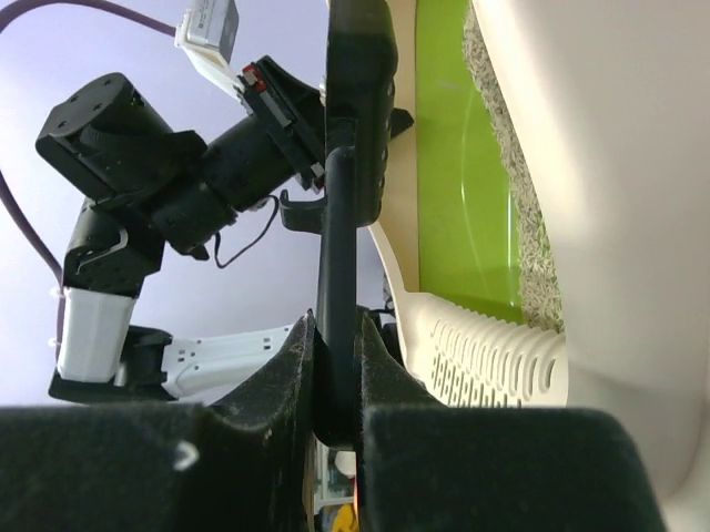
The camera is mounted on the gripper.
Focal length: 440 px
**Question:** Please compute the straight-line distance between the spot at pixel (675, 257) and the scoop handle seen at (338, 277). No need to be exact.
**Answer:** It comes to 4 inches.

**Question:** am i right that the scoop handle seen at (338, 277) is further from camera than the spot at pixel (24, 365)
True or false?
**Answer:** False

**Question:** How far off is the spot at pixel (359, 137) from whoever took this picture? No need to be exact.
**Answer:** About 7 inches from the camera.

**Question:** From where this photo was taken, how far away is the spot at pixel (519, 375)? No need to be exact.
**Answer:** 8 inches or so.

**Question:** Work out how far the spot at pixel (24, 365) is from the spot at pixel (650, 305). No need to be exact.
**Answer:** Roughly 37 inches in a straight line.

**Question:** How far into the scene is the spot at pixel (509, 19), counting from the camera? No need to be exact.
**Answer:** 5 inches from the camera.

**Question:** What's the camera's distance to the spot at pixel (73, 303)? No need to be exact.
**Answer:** Its depth is about 15 inches.

